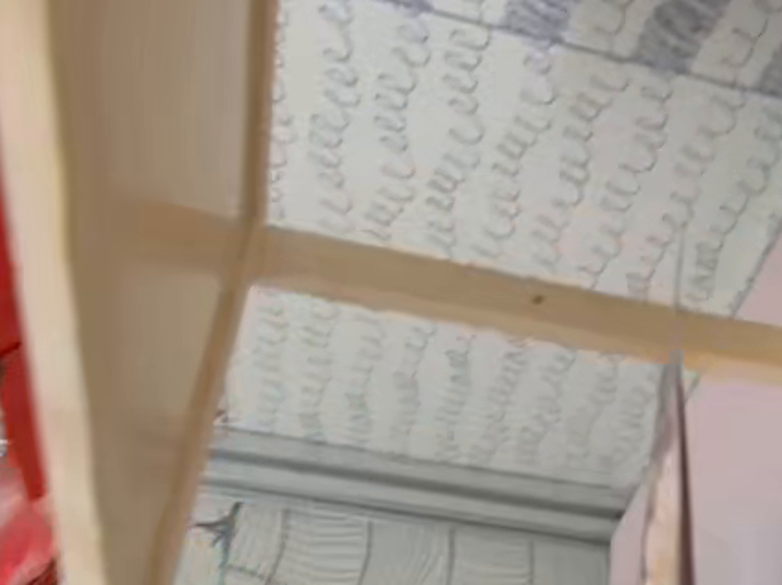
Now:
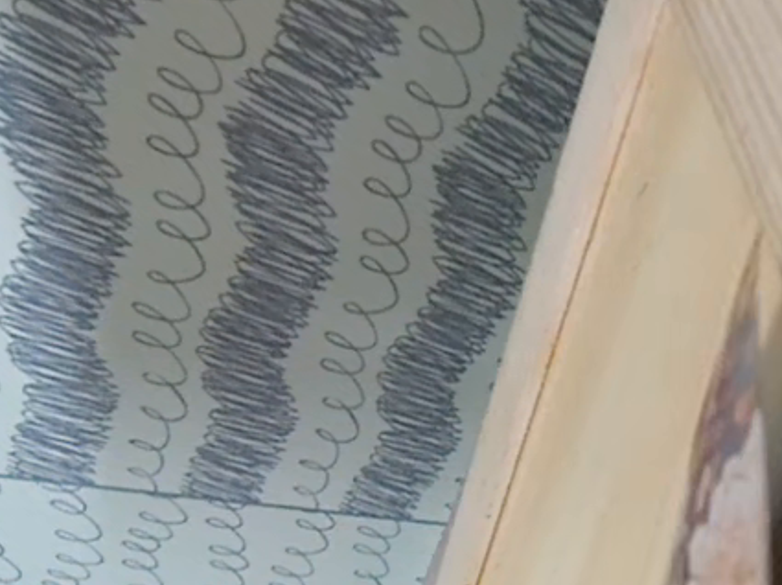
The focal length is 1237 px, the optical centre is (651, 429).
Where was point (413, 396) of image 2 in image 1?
out of view
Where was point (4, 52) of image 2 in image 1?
out of view
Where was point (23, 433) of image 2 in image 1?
out of view
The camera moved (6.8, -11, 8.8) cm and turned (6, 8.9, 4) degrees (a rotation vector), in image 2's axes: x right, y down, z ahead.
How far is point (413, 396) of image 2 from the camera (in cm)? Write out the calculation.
Match in image 1: out of view, so can't triangulate
Estimated depth ≈ 41.3 cm
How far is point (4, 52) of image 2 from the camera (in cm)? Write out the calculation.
Match in image 1: out of view, so can't triangulate
Estimated depth ≈ 29.5 cm
